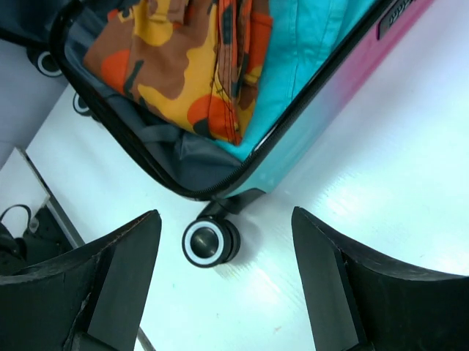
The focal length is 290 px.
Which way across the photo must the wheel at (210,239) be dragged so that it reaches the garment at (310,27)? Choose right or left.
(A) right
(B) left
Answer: (A) right
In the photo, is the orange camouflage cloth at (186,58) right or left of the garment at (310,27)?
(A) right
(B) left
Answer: (B) left
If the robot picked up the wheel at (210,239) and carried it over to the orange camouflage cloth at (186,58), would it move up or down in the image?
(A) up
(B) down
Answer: (A) up
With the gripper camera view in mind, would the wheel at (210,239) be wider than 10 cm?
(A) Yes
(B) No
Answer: (B) No
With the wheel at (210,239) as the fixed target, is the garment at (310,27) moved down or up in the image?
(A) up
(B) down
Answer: (B) down
